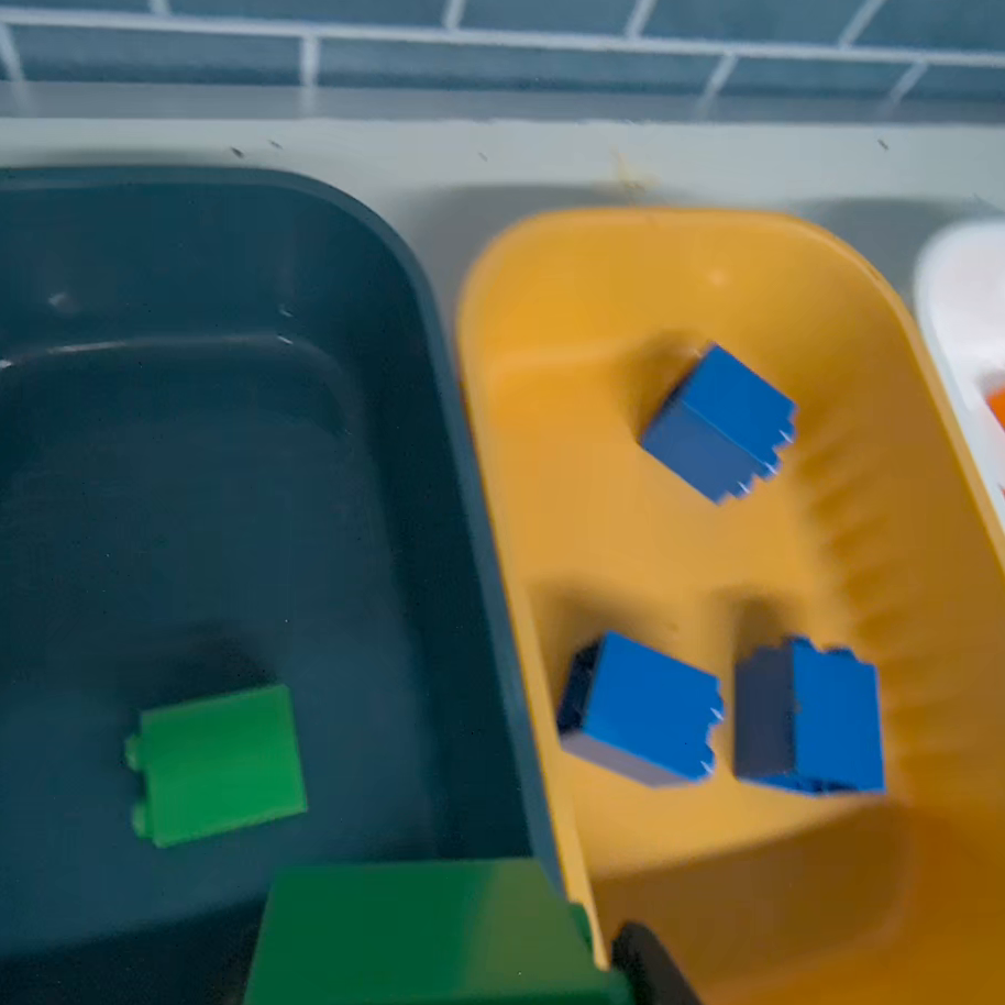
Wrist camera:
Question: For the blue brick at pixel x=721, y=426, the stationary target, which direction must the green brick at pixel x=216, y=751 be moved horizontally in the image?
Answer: right

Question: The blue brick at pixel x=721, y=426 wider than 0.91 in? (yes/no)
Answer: yes

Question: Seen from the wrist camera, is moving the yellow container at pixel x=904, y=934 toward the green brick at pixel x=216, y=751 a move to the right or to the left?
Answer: left

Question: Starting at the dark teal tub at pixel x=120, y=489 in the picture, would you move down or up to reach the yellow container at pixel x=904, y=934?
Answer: down

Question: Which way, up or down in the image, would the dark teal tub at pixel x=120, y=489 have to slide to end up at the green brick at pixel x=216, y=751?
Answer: down

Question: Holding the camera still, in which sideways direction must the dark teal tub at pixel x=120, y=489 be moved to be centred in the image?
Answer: right

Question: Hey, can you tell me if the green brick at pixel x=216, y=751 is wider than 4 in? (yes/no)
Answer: no

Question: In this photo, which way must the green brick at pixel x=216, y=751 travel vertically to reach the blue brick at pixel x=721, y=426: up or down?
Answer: up

